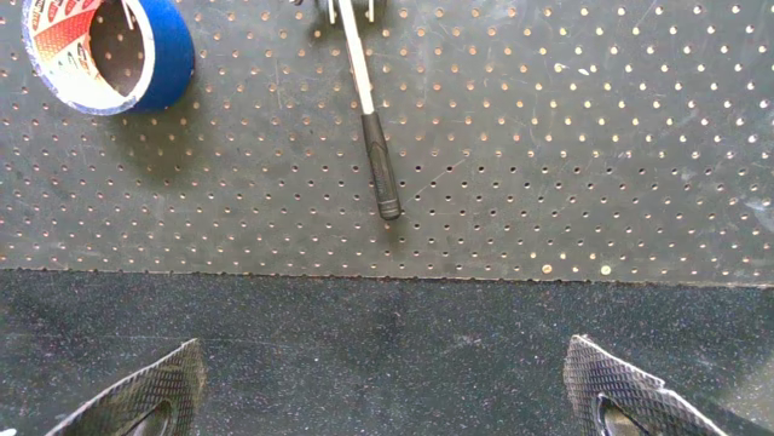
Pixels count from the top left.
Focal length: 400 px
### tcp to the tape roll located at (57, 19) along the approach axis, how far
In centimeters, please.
23.4

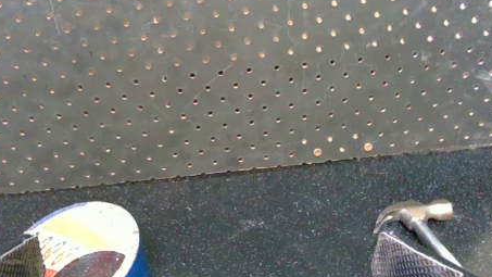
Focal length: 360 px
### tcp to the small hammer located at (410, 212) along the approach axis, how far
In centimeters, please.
14.2

